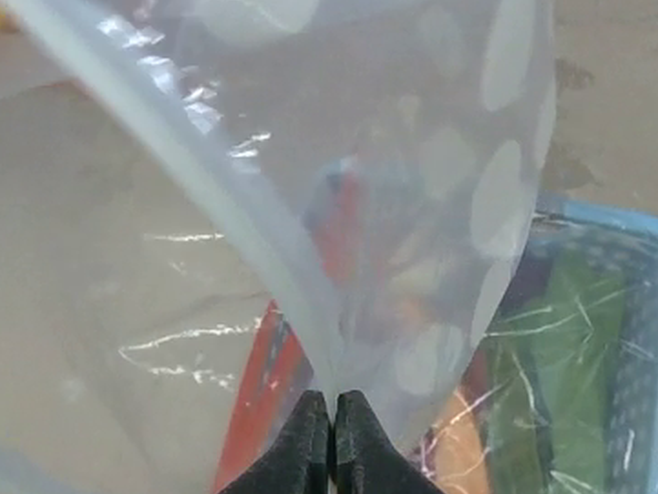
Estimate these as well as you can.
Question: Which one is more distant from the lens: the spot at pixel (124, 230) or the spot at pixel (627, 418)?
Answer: the spot at pixel (124, 230)

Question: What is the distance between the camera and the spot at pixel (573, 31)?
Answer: approx. 55.9 centimeters

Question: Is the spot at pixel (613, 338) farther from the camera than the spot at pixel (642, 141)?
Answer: no

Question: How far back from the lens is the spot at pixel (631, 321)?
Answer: approx. 40.3 centimeters

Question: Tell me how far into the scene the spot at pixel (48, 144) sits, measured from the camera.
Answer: approx. 51.4 centimeters

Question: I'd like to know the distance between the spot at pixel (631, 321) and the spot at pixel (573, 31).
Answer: approx. 25.7 centimeters

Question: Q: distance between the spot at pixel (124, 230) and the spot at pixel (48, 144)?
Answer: approx. 8.8 centimeters

